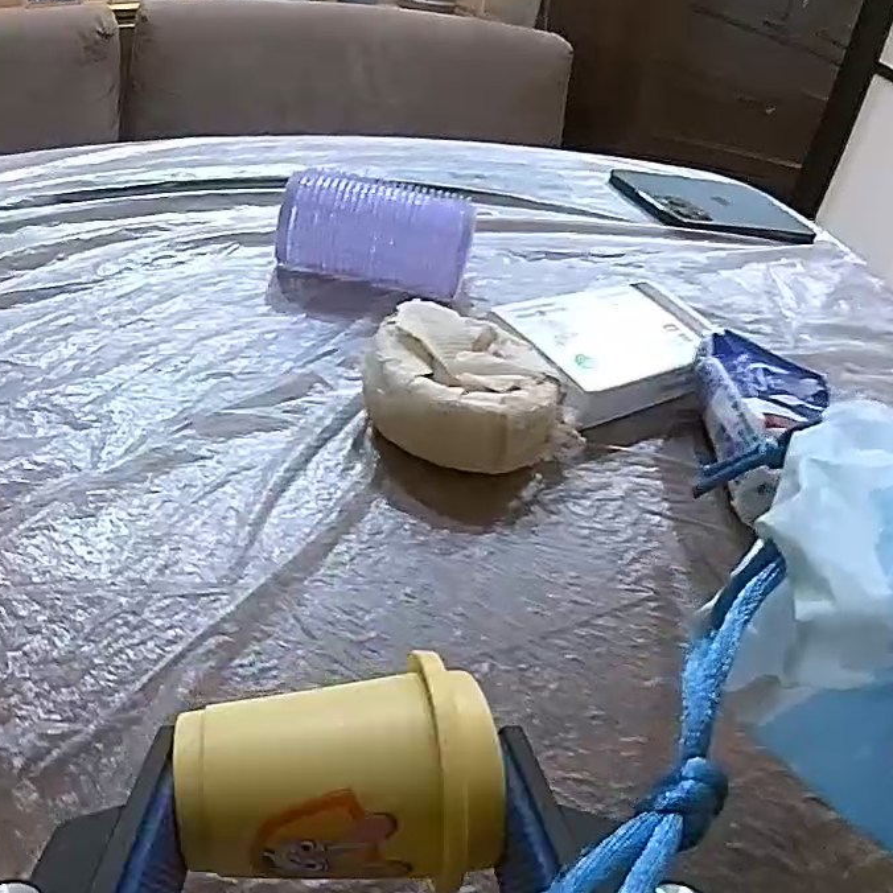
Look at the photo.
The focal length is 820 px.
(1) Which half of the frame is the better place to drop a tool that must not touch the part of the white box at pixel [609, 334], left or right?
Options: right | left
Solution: left
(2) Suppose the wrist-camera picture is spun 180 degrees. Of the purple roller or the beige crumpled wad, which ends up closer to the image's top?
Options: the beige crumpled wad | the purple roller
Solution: the beige crumpled wad
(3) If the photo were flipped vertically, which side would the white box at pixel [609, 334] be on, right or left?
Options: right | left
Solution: right
